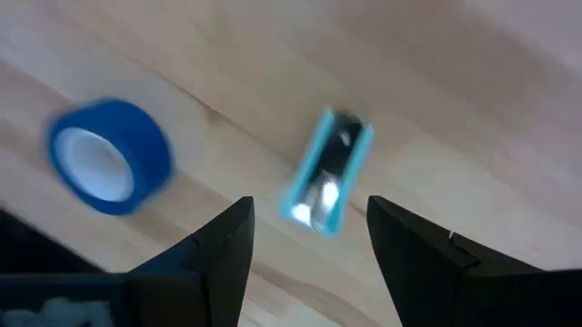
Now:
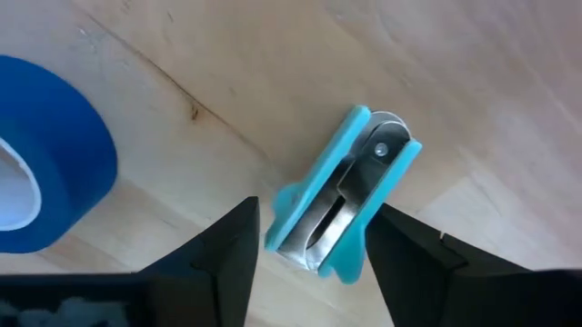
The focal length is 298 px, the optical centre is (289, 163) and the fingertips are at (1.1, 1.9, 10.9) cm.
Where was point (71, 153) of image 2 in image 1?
[144, 153]
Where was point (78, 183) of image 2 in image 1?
[150, 171]
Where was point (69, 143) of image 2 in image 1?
[143, 146]
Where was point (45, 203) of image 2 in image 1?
[136, 186]
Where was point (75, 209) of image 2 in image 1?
[149, 189]
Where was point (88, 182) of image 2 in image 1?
[156, 171]
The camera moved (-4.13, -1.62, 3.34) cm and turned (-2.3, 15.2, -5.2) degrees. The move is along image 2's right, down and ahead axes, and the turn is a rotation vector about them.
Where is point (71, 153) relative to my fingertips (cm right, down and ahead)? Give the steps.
Match in image 1: (144, 153)
Lens distortion: small
With the camera's turn undone = (144, 153) rotated by (2.3, -15.2, 5.2) degrees = (31, 118)
Disparity in x = 31 - 71 = -40 px
Pixels from centre = 31 - 289 = -258 px
Depth = (focal length * move right - pixels from centre * move ahead) / disparity = (298 * (-4.13) - (-258) * 3.34) / (-40) = (-1230.74 - (-861.72)) / (-40) = -369.02 / (-40) = 9.2 cm
Right of the camera = (x - centre x) * depth / focal length = (71 - 289) * 9.2 / 298 = -6.7 cm
Down from the camera = (y - centre y) * depth / focal length = (153 - 163) * 9.2 / 298 = -0.3 cm
From the fingertips = (right, down, depth) - fingertips = (-6.7, -0.3, 9.2) - (1.1, 1.9, 10.9) = (-7.8, -2.2, -1.7) cm
Between the fingers? no
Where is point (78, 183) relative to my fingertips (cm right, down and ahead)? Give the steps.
Match in image 1: (150, 171)
Lens distortion: small
With the camera's turn undone = (150, 171) rotated by (2.3, -15.2, 5.2) degrees = (37, 140)
Disparity in y = 140 - 183 = -43 px
Pixels from centre = 140 - 163 = -23 px
Depth = (focal length * move down - pixels from centre * move ahead) / disparity = (298 * (-1.62) - (-23) * 3.34) / (-43) = (-482.76 - (-76.82)) / (-43) = -405.94 / (-43) = 9.4 cm
Right of the camera = (x - centre x) * depth / focal length = (78 - 289) * 9.4 / 298 = -6.7 cm
Down from the camera = (y - centre y) * depth / focal length = (183 - 163) * 9.4 / 298 = 0.6 cm
From the fingertips = (right, down, depth) - fingertips = (-6.7, 0.6, 9.4) - (1.1, 1.9, 10.9) = (-7.8, -1.3, -1.5) cm
Between the fingers? no
